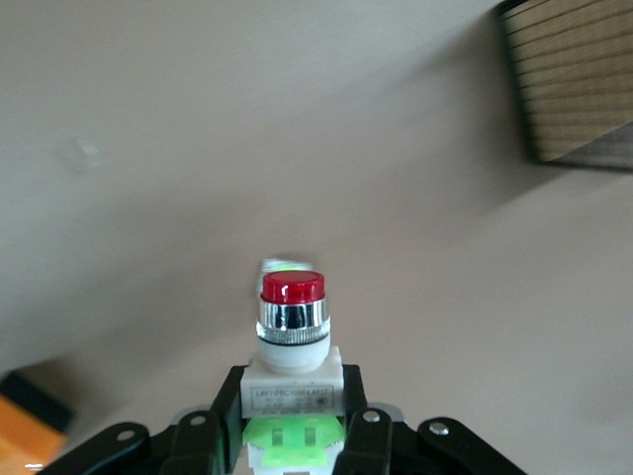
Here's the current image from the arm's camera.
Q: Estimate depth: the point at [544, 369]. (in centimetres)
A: Around 47.9 cm.
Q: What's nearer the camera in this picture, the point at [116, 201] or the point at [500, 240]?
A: The point at [116, 201].
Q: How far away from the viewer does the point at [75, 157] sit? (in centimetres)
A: Around 31.3 cm.
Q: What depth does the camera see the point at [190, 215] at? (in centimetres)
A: Around 34.3 cm.
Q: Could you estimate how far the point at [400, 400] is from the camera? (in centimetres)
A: Around 44.7 cm.
